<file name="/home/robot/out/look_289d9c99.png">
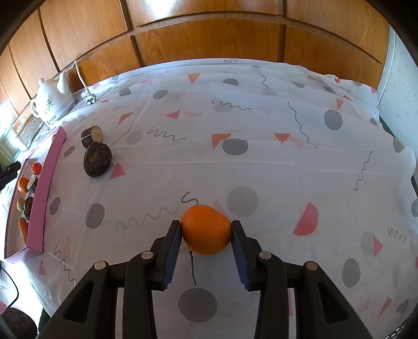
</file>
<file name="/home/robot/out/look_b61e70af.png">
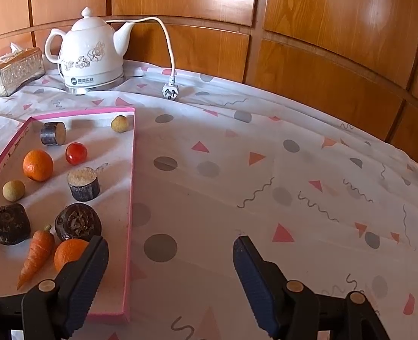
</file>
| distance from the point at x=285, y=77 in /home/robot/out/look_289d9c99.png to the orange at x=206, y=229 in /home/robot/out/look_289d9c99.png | 15.0 in |
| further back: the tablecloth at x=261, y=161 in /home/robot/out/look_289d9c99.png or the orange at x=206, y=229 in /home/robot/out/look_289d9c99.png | The tablecloth |
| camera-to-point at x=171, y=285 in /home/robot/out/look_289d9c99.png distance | 4.4 in |
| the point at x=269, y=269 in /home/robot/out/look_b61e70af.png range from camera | 3.3 in |
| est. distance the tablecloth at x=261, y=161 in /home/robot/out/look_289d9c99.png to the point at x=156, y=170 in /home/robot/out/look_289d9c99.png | 4.8 in |
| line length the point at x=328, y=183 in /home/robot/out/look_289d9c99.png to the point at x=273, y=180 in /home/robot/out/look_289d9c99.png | 2.8 in |
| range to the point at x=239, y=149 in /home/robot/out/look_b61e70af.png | 13.9 in |
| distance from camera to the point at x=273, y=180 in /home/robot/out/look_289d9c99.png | 6.2 in |
